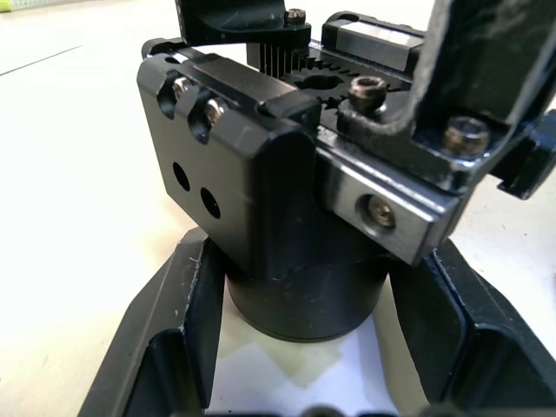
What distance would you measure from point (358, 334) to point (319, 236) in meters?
0.045

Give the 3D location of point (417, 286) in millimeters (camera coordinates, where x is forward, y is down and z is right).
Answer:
(72, 17, 29)

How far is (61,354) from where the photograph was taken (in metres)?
0.086

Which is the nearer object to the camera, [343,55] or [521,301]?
[343,55]

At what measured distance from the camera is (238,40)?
75mm

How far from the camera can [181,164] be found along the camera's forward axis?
0.063m

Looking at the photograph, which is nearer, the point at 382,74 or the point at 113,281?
the point at 382,74

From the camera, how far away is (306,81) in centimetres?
6.9

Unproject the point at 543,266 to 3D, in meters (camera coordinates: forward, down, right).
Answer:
(0.109, 0.019, 0.085)

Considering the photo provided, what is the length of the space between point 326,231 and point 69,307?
0.260 feet

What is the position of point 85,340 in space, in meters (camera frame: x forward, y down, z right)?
(0.089, 0.035, -0.050)

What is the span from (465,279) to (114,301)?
0.089 meters

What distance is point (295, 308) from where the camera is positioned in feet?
0.250

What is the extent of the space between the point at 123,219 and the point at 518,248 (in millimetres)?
136

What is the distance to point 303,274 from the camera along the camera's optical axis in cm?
6.9

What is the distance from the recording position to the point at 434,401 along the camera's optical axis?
66mm

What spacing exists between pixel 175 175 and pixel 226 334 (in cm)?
4.8

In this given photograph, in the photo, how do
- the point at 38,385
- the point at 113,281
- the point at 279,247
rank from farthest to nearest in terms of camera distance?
the point at 113,281, the point at 38,385, the point at 279,247

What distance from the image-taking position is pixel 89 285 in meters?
0.101

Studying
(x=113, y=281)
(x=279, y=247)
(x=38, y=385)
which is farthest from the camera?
(x=113, y=281)

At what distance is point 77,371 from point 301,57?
9.1 centimetres

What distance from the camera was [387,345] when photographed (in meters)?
0.090

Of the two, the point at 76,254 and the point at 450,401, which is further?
the point at 76,254
